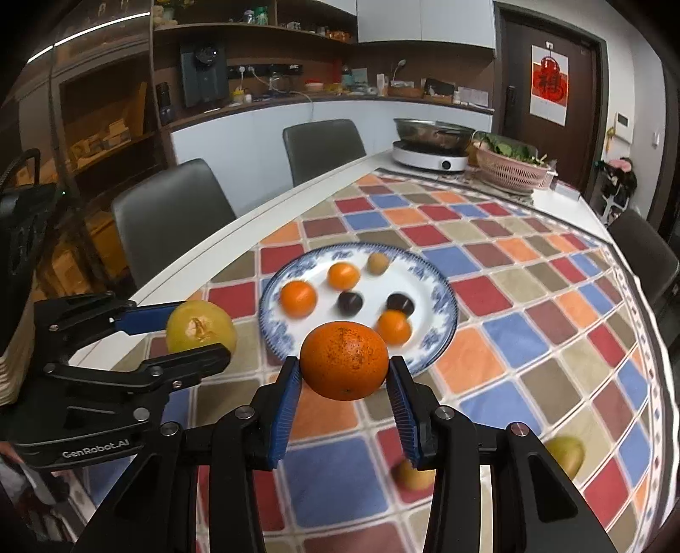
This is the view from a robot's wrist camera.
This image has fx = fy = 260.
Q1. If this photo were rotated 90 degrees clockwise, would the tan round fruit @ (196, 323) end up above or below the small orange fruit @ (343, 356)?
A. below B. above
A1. B. above

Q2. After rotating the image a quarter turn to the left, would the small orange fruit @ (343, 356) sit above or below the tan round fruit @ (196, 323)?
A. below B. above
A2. B. above

